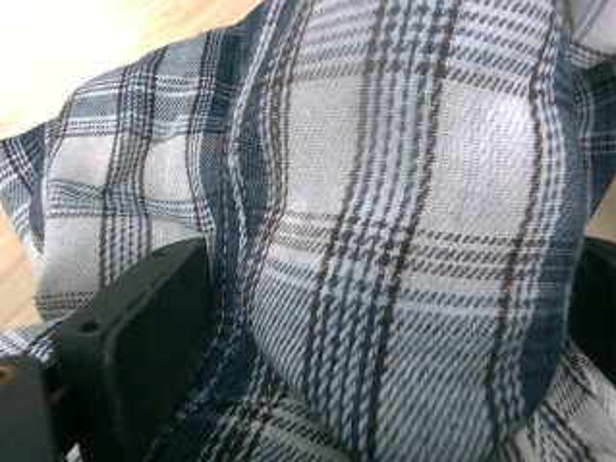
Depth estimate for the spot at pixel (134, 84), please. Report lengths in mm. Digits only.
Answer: 163
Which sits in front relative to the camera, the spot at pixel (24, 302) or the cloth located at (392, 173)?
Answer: cloth located at (392, 173)
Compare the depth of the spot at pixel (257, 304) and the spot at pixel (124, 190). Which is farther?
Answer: spot at pixel (124, 190)
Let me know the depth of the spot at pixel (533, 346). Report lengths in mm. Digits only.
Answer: 63
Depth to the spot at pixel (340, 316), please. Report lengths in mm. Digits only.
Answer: 65
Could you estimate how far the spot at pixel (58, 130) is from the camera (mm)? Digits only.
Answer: 154
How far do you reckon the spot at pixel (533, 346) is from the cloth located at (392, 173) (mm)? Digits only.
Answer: 36
